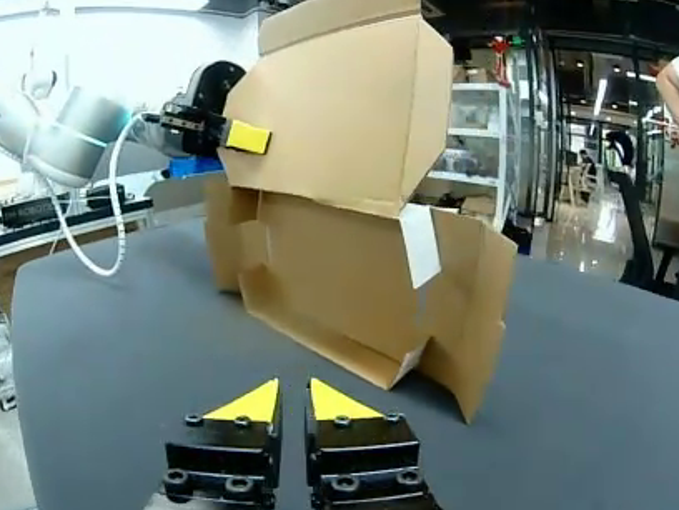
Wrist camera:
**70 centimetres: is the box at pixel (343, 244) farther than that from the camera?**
no

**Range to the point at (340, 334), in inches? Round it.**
I'd estimate 13 inches.

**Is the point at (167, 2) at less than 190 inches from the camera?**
yes

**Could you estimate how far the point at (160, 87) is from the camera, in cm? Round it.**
Close to 288 centimetres.

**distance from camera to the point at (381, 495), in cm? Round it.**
Around 7 centimetres.

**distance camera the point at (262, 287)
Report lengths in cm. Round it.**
38 centimetres, roughly.

